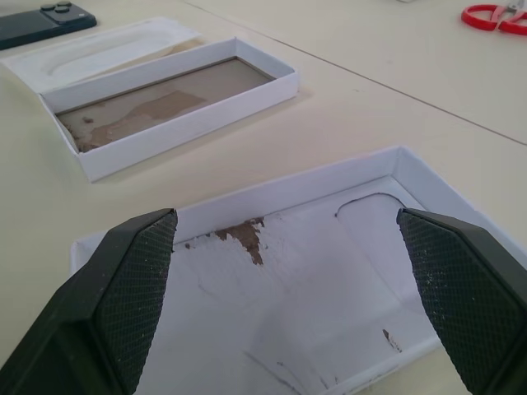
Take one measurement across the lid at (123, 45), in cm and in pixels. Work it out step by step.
Actual size ~ 18.8 cm
Edge pixels: (19, 76), (186, 27)
Size in pixels = sqrt((186 - 19)**2 + (76 - 27)**2) = 174 px
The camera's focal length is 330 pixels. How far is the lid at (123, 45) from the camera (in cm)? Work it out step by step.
Depth = focal length * actual size / size in pixels = 330 * 18.8 / 174 = 35.7 cm
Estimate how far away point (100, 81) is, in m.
0.270
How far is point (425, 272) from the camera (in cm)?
8.7
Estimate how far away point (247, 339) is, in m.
0.140
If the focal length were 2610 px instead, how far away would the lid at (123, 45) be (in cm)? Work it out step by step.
Depth = focal length * actual size / size in pixels = 2610 * 18.8 / 174 = 282.0 cm
